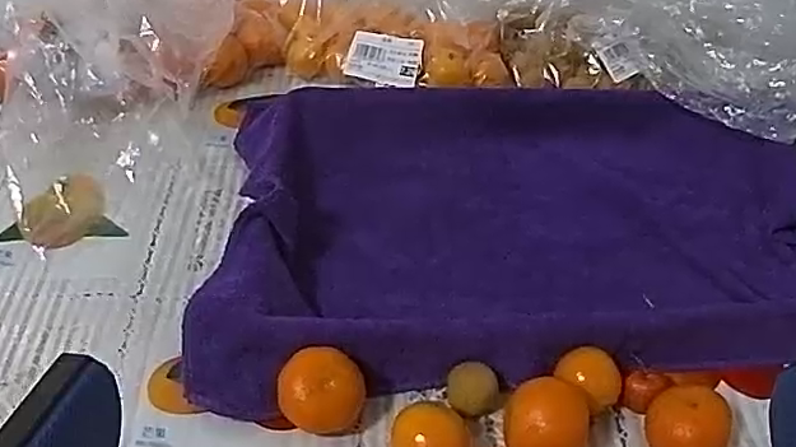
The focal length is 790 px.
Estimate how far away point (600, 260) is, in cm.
44.4
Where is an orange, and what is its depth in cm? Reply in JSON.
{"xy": [321, 389], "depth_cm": 33.5}
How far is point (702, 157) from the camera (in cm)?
51.7
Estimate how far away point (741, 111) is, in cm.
51.1
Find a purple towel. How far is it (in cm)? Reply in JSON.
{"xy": [420, 228], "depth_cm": 46.1}
